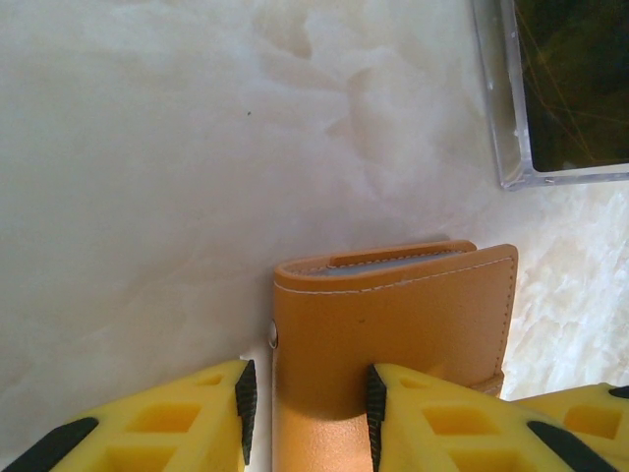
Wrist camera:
Answer this for the image: the spot at pixel x=405, y=53 closer to the camera than the spot at pixel x=307, y=287? Yes or no? No
I want to know how far the card holder @ x=393, y=315 is from the camera. (in millimetres) Number only. 90
Find the distance between the spot at pixel x=186, y=202 and the camera. (in millimetres) Number only. 79
Given the spot at pixel x=375, y=216 and the spot at pixel x=75, y=109, return the one farther from the camera. spot at pixel x=375, y=216
Distance from camera to the spot at pixel x=276, y=404: does it exceed 56 mm? Yes or no? Yes
the camera and the spot at pixel x=168, y=410 more than 60 mm apart? Yes or no? Yes
I'd like to know the distance between the spot at pixel x=168, y=410 and the card holder @ x=393, y=315. (in millimetres) Number only. 51
how far the spot at pixel x=276, y=404 from the spot at pixel x=375, y=216
(in millimetres) Number only. 56
